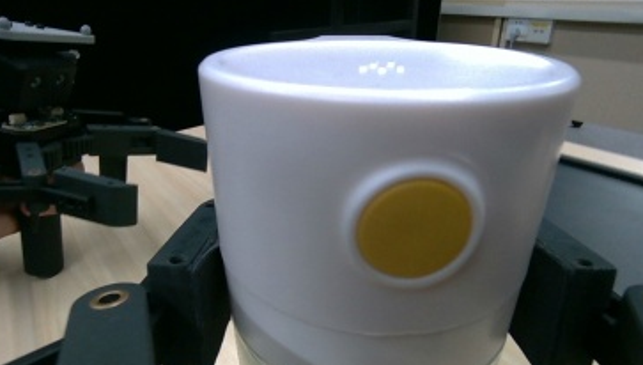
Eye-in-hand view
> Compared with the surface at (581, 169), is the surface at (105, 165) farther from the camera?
No.
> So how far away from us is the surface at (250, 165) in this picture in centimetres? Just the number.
5.4
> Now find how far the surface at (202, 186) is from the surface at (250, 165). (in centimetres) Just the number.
34.0
